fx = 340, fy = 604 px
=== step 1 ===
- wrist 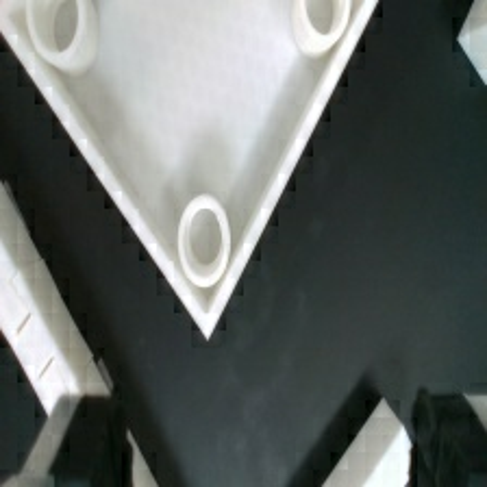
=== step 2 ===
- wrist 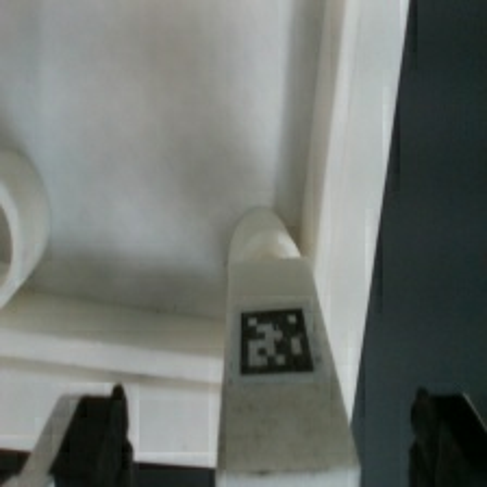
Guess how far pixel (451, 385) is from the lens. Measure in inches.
approx. 8.2 inches
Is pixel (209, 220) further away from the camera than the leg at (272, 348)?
yes
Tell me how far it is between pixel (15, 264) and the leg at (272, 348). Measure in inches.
approx. 4.0 inches
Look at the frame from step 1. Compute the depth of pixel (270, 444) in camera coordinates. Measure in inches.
approx. 10.0 inches
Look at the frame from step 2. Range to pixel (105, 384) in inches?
approx. 5.7 inches
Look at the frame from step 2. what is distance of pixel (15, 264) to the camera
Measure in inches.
approx. 5.2 inches
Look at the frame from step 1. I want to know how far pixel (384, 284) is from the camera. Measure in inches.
approx. 10.1 inches
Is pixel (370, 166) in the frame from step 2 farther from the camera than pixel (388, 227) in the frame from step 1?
no
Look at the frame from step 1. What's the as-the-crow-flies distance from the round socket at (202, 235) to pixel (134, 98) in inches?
approx. 2.7 inches
